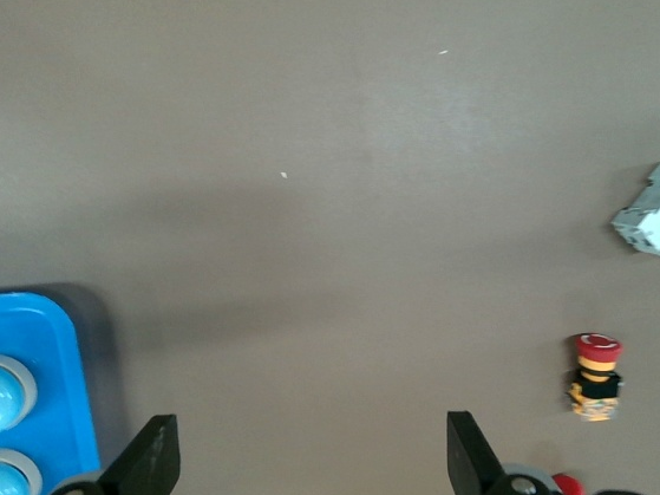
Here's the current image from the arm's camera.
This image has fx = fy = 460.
Q1. How far is the point at (x=235, y=389) from me, looking through this camera?
A. 25.6 cm B. 108.9 cm C. 41.5 cm D. 67.2 cm
A1. C

Q2. How far is the point at (x=281, y=165) from me, looking through this camera?
A. 38.4 cm B. 24.0 cm C. 15.0 cm D. 61.5 cm
A2. A

Q3. How far is the point at (x=24, y=196) from me, looking through this camera?
A. 64.2 cm B. 37.3 cm
A3. B

